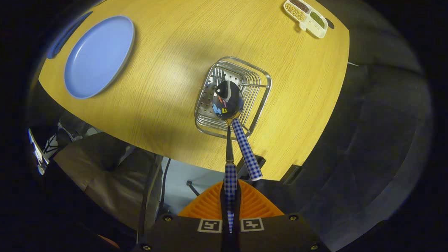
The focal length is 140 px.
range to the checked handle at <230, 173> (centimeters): 12.6
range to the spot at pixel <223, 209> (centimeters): 8.4
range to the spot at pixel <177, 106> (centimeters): 23.9
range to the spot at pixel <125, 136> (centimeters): 22.8
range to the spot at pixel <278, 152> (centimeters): 32.6
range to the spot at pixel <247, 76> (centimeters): 24.6
